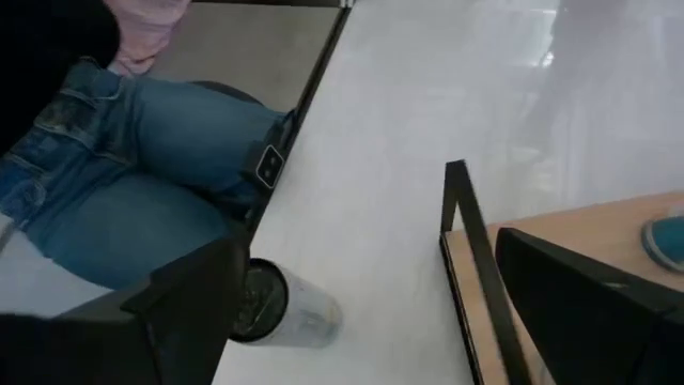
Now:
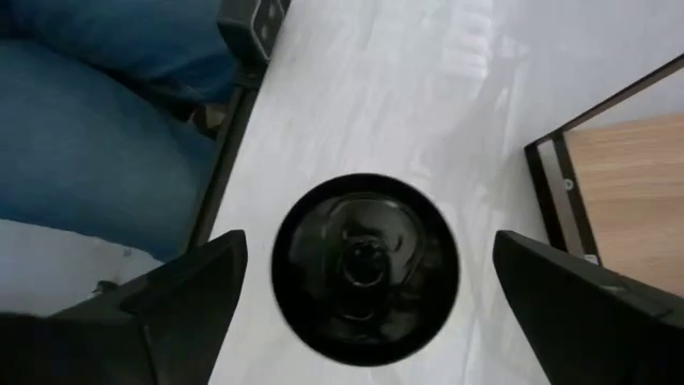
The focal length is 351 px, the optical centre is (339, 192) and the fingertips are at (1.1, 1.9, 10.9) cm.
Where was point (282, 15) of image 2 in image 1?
[281, 161]
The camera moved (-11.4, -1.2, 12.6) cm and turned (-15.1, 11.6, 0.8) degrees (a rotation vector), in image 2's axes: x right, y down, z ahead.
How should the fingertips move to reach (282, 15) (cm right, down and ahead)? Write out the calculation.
Match in image 1: (281, 161)
Lens distortion: small
Without the rotation = (281, 161) rotated by (15.1, -11.6, -0.8) degrees = (196, 59)
Shift in x = 196 - 282 = -86 px
Pixels from centre = 196 - 339 = -143 px
Depth = (focal length × move right - pixels from centre × move ahead) / shift = (351 × (-11.4) - (-143) × 12.6) / (-86) = (-4001.4 - (-1801.8)) / (-86) = -2199.6 / (-86) = 25.6 cm
Right of the camera = (x - centre x) × depth / focal length = (282 - 339) × 25.6 / 351 = -4.2 cm
Down from the camera = (y - centre y) × depth / focal length = (15 - 192) × 25.6 / 351 = -12.9 cm
From the fingertips = (right, down, depth) - fingertips = (-4.2, -12.9, 25.6) - (1.1, 1.9, 10.9) = (-5.3, -14.8, 14.7) cm
Between the fingers? no
